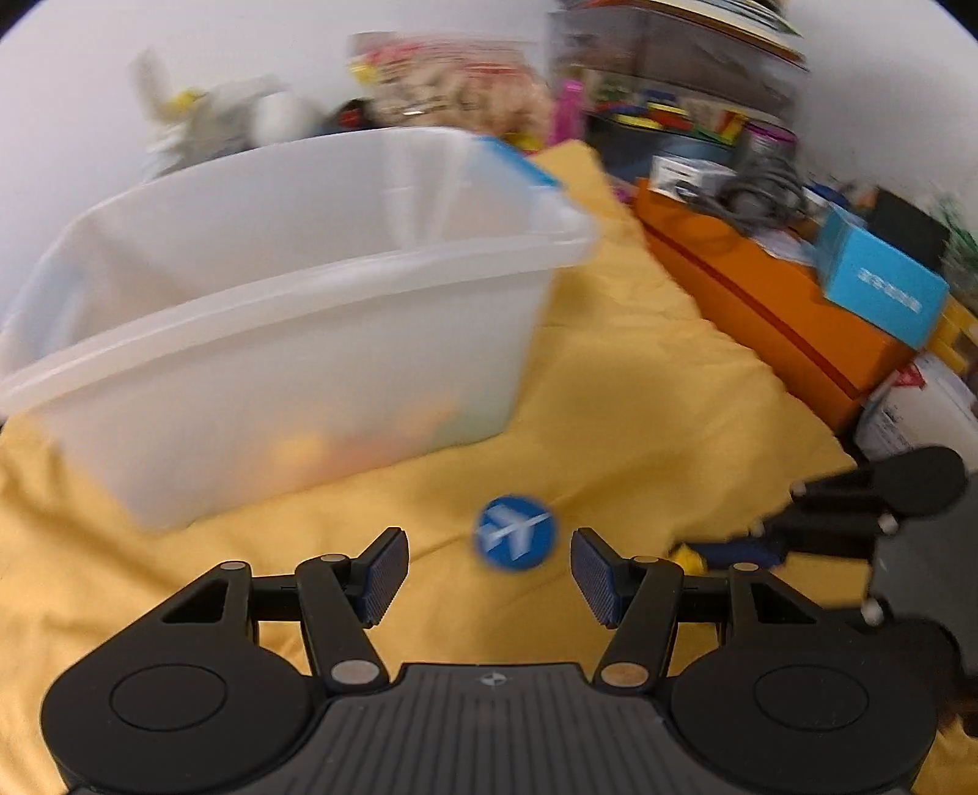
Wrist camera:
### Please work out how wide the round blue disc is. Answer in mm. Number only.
36

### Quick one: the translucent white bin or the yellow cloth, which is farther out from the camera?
yellow cloth

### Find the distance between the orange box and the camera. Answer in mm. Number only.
311

